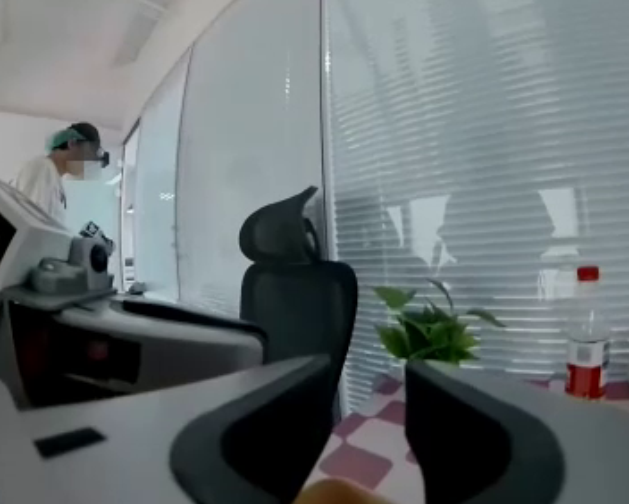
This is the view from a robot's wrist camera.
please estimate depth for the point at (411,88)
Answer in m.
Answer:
0.549 metres
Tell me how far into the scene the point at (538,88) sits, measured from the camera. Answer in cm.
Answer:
35.7 centimetres
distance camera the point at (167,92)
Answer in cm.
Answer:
171.7 centimetres
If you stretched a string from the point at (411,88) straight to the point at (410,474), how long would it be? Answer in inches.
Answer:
29.0 inches
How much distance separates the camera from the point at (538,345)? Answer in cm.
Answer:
40.2 centimetres
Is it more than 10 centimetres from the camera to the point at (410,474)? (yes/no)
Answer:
yes
